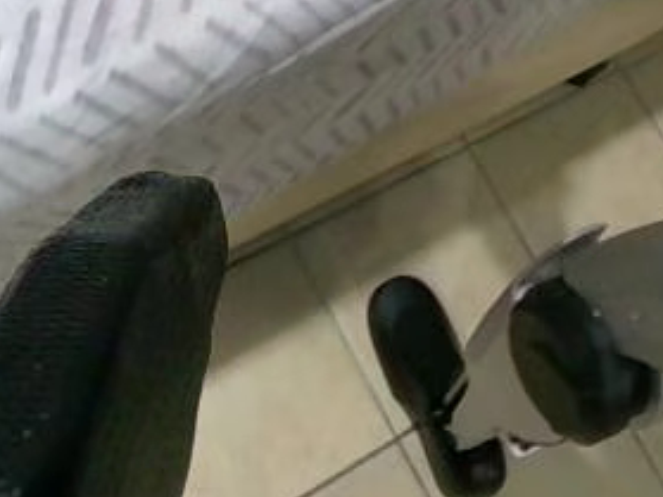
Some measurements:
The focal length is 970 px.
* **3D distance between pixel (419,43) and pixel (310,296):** 37.2 centimetres
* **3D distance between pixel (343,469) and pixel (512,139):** 32.0 centimetres
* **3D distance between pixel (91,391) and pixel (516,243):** 79.8 centimetres
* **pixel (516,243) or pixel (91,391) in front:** pixel (91,391)
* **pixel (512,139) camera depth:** 85.8 centimetres
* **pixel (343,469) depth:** 78.4 centimetres
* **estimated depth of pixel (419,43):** 45.8 centimetres
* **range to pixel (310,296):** 79.9 centimetres
